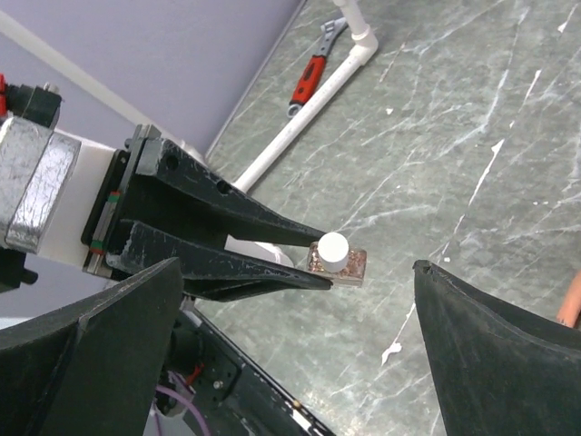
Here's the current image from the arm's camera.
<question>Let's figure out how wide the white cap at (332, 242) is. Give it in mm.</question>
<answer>around 16 mm</answer>
